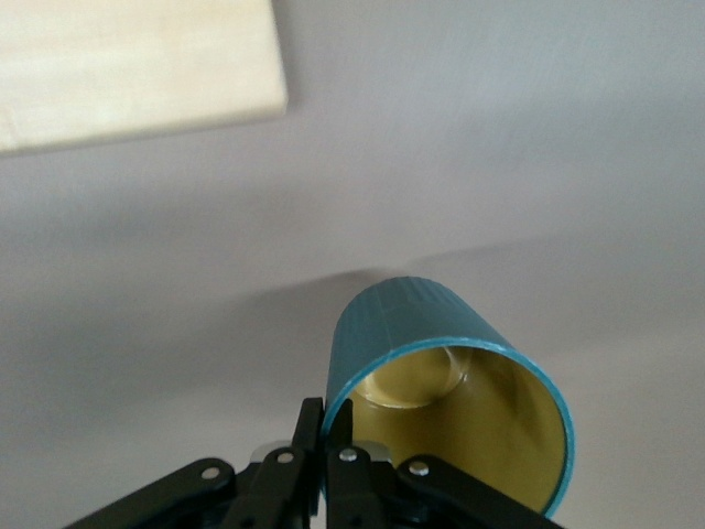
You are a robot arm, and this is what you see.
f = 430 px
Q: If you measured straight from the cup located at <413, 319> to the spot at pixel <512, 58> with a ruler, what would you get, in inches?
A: 6.5 inches.
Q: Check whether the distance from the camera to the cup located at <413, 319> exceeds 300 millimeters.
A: No.
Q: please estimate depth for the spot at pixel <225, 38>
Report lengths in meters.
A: 0.208 meters.
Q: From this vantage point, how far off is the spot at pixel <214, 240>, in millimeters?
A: 247 millimeters.
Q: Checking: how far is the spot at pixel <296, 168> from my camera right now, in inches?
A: 9.4 inches.
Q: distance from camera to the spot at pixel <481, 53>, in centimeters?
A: 22.9 centimeters.
